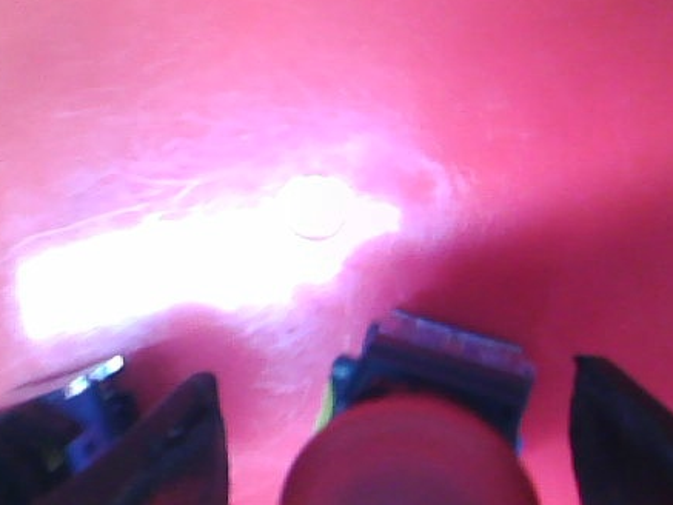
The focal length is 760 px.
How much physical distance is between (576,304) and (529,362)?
1.8cm

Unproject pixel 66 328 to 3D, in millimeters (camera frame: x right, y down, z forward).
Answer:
(-67, 19, 196)

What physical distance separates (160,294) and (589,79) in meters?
0.11

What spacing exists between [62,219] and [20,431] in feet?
0.17

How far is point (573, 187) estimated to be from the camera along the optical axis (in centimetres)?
16.9

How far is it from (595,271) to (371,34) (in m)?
0.07

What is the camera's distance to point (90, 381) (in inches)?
7.16

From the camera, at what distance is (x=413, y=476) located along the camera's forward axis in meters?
0.10

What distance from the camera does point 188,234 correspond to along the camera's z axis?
0.19 meters

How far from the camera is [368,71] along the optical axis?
0.17m

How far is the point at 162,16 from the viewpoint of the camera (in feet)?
0.59

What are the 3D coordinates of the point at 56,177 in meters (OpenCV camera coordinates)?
(-0.068, -0.018, 0.190)

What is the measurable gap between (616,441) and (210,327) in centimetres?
11.6

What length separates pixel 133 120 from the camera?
0.18 meters

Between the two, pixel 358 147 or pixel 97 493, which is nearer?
pixel 97 493

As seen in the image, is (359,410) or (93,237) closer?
(359,410)

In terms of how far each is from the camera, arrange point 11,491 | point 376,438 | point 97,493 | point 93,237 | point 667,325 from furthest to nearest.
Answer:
point 93,237 → point 667,325 → point 11,491 → point 376,438 → point 97,493

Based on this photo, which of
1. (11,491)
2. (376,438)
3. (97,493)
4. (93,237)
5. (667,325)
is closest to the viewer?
(97,493)

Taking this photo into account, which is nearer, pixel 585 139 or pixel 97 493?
pixel 97 493

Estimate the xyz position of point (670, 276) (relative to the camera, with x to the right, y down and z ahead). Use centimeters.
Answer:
(7.6, 0.5, 16.8)

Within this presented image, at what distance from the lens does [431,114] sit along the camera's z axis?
17.2 cm

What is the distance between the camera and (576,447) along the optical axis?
0.364 feet

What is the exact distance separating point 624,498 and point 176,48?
0.14m
